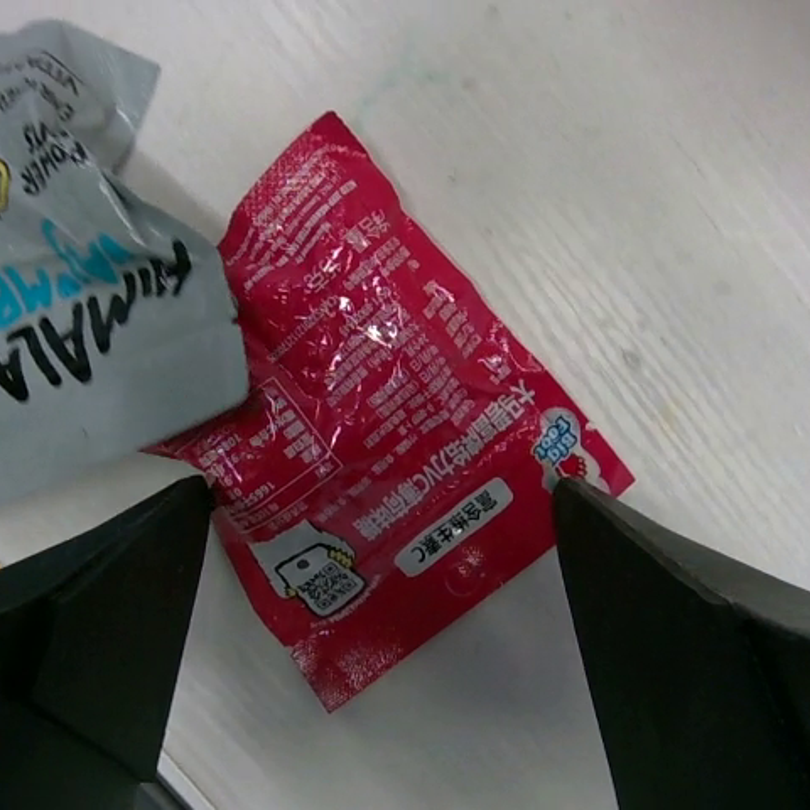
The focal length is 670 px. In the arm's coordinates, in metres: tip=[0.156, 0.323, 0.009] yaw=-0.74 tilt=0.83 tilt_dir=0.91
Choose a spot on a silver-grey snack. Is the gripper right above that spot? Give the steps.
Silver-grey snack: at (63, 329)
Where the gripper would land: (380, 495)
Error right in the image ≈ -0.069 m
Error up in the image ≈ 0.037 m
Image right, in the arm's axes = (cos(yaw), sin(yaw)) = (cos(-0.74), sin(-0.74)) = (0.738, -0.674)
Image up, in the arm's axes = (-sin(yaw), cos(yaw)) = (0.674, 0.738)
Move = error right * image right + error up * image up = -0.069 * (0.738, -0.674) + 0.037 * (0.674, 0.738) = (-0.026, 0.074) m
Target = tip + move = (0.156, 0.323) + (-0.026, 0.074) = (0.130, 0.397) m
Distance to move = sqrt((-0.026)^2 + 0.074^2) = 0.078 m
Lined up (within 0.02 m)? 0.078 >= 0.02, so no
